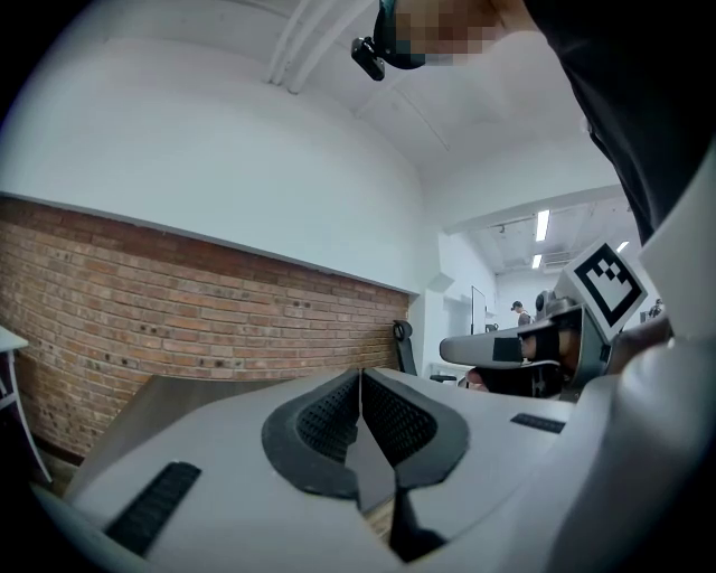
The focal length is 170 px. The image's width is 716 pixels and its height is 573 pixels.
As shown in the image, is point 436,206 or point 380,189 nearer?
point 380,189

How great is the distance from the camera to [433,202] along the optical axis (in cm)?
161.0

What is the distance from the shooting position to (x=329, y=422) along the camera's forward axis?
7.0 cm

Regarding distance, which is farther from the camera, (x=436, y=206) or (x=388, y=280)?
(x=436, y=206)

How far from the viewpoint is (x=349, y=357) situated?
3.522 ft

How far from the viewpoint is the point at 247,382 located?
674mm

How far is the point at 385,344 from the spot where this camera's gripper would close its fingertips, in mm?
1285

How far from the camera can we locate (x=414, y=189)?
1705 millimetres

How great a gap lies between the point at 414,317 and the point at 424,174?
1686mm

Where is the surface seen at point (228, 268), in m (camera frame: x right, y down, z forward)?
(-0.625, -0.085, 0.696)

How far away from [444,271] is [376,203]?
2.848ft

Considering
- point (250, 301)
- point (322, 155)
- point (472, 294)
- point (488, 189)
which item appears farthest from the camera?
point (472, 294)

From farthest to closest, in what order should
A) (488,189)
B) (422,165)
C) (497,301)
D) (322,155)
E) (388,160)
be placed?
1. (497,301)
2. (422,165)
3. (388,160)
4. (488,189)
5. (322,155)

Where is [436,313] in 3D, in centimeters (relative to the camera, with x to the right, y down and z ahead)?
(73.4, 26.7, 149.4)

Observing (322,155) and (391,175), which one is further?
(391,175)

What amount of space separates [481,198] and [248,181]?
179.0cm

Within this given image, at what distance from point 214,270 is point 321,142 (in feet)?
3.451

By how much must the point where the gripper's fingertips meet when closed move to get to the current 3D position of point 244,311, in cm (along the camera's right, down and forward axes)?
(-55.9, 7.3, 61.3)

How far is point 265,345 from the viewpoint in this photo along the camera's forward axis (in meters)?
0.765

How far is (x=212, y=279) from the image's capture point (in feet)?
2.097

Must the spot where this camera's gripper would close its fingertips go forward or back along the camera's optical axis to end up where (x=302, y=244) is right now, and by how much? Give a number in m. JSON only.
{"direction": "forward", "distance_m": 0.721}

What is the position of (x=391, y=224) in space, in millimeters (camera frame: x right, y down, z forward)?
(263, -500, 1320)

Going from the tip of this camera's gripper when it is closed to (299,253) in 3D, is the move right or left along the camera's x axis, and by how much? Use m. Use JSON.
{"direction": "left", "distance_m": 0.307}

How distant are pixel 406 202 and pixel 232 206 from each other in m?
1.476

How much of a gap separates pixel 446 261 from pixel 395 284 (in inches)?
27.67

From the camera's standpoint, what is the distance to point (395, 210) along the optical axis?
4.570ft

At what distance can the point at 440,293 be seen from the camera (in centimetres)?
158.6
